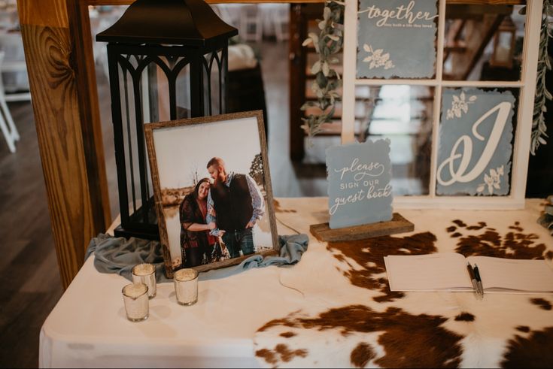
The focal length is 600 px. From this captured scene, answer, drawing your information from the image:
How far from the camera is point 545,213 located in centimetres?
158

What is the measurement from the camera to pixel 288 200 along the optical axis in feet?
5.93

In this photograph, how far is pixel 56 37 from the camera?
60.4 inches

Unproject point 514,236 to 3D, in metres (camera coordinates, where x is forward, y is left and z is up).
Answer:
(1.52, -0.60, -0.13)

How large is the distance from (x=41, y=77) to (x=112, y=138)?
3.48 meters

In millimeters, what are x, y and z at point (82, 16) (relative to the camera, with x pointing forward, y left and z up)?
(1619, 520, 449)

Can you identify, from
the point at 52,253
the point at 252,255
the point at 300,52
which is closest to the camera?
the point at 252,255

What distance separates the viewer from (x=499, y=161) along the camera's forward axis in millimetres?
1646

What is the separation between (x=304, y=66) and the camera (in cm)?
429

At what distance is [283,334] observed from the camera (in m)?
1.13

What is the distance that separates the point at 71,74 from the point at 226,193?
57cm

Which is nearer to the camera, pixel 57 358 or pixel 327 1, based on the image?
pixel 57 358

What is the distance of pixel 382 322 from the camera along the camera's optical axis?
1.17 m

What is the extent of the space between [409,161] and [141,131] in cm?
258

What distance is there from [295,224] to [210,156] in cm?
38

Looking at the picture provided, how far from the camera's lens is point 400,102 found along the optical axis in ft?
8.10

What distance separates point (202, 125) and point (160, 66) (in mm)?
165

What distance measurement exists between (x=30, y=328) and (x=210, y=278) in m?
1.36

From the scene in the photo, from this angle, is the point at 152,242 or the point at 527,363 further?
the point at 152,242

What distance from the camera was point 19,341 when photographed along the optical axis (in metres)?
2.26

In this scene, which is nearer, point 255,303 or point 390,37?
point 255,303

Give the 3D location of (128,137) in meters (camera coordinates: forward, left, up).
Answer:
(1.49, 0.36, 0.11)

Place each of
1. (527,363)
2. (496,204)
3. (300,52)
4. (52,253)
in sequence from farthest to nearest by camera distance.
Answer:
(300,52) > (52,253) > (496,204) > (527,363)
